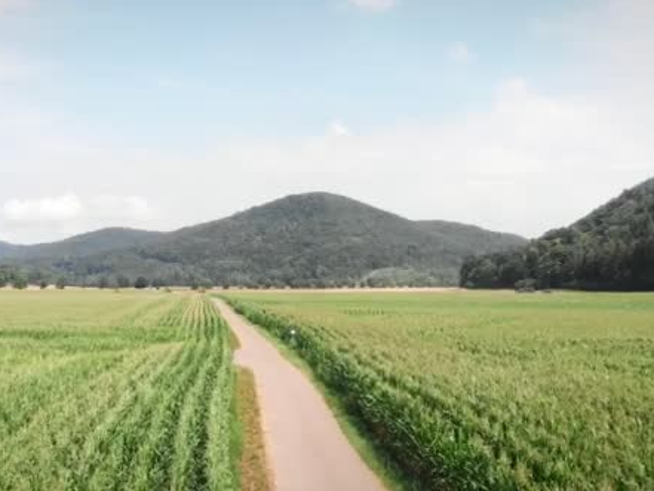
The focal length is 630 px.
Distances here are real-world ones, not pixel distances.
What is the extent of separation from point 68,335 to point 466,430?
125ft

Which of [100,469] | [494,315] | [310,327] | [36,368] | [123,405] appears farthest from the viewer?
[494,315]

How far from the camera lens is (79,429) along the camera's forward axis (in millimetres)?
15723

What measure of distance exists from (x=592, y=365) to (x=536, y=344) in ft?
24.4

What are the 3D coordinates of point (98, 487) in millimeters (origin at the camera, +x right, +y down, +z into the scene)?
(-4213, 4465, 11237)

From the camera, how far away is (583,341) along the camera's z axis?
3426 centimetres

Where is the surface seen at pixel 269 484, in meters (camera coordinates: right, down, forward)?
(-1.31, 5.39, 14.04)

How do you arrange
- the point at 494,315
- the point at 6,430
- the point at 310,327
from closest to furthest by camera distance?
1. the point at 6,430
2. the point at 310,327
3. the point at 494,315

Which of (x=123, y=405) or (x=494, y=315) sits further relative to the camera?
(x=494, y=315)

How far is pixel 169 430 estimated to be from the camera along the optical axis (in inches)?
658

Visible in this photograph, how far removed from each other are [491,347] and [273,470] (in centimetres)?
1838

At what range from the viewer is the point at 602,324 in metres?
45.3

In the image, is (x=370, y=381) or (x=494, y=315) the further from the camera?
(x=494, y=315)

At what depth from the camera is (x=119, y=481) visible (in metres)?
12.3

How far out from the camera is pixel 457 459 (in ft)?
43.2

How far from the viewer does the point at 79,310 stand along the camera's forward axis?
74472 mm

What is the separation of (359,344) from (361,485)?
1651cm

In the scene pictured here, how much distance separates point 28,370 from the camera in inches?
987

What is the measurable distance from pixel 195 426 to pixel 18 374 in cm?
1079

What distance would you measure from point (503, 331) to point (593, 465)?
29.6 metres

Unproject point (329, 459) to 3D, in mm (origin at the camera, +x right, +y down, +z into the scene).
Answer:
(63, 5474, 16067)

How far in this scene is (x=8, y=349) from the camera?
3390cm
